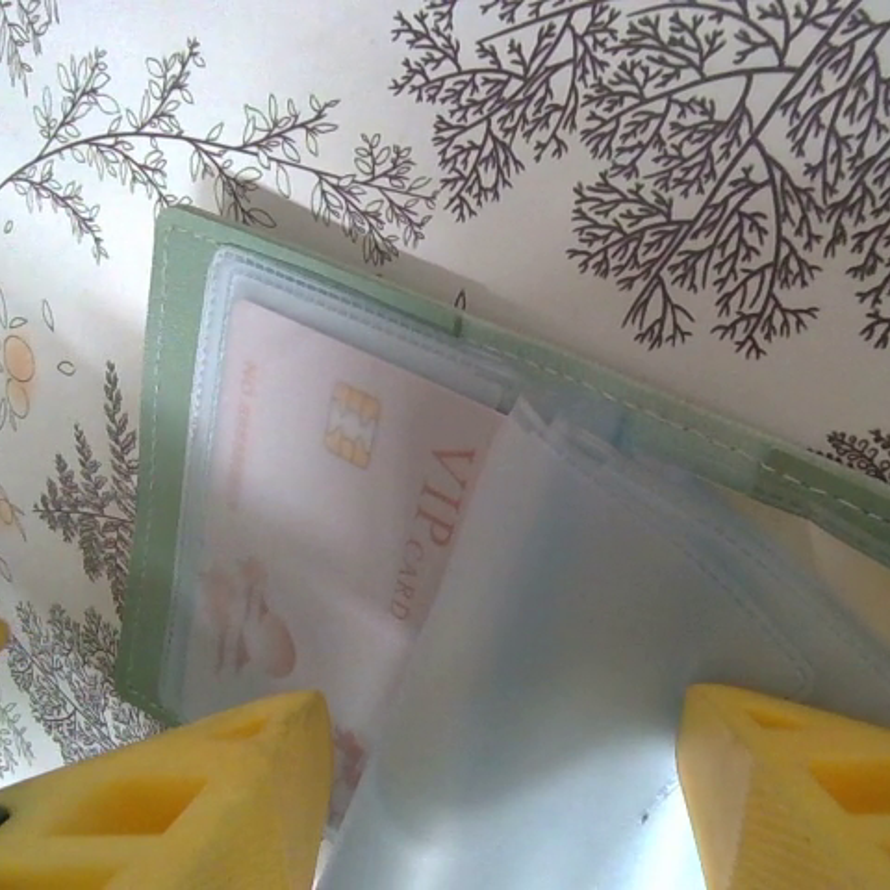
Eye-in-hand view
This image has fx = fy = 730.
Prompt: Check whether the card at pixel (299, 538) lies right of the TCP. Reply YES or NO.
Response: NO

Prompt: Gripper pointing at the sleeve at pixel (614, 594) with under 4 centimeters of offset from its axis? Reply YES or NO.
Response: YES

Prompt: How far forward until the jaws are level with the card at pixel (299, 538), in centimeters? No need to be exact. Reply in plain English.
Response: Ignoring sideways offset, the card at pixel (299, 538) is ahead of the fingertips along the gripper's axis by 3 centimeters.

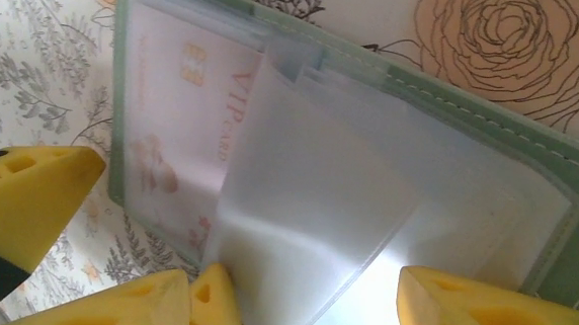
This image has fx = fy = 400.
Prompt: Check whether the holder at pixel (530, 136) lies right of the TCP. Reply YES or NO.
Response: YES

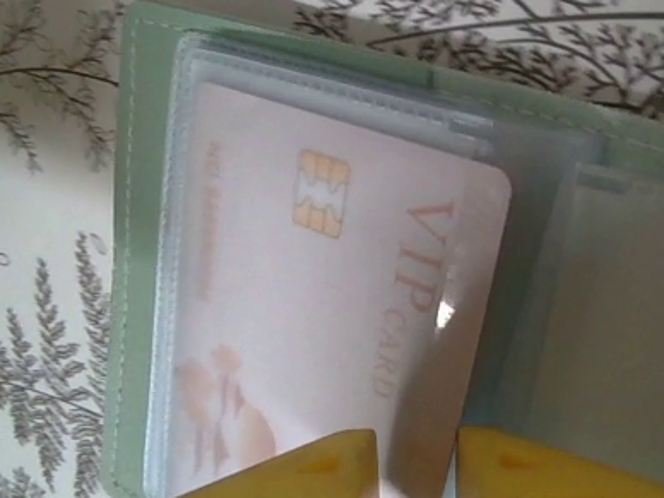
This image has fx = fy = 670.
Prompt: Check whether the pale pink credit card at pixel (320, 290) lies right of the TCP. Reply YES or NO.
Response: NO

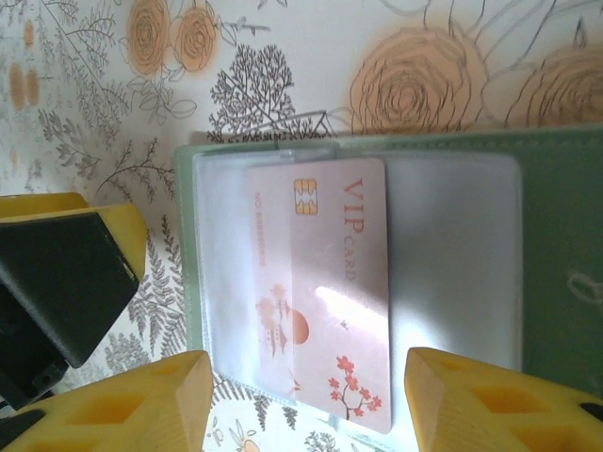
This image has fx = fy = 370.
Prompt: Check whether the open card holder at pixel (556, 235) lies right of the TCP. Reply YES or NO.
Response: YES

